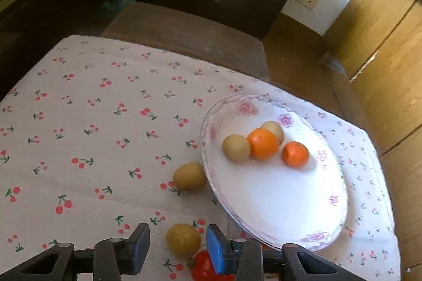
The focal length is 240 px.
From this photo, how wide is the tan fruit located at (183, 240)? Roughly 2.7cm.
